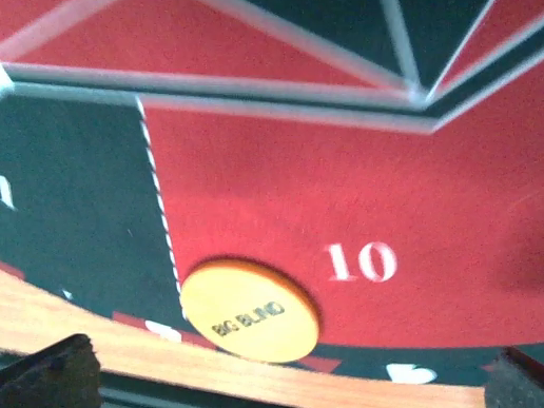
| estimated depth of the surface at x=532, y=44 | 69 millimetres |
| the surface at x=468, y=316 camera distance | 112 millimetres |
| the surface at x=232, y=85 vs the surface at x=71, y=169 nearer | The surface at x=232, y=85 |
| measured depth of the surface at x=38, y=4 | 95 millimetres |
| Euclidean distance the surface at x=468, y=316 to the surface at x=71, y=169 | 123 millimetres |
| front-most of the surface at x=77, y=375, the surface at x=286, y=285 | The surface at x=77, y=375 |
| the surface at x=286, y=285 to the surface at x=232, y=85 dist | 61 millimetres |
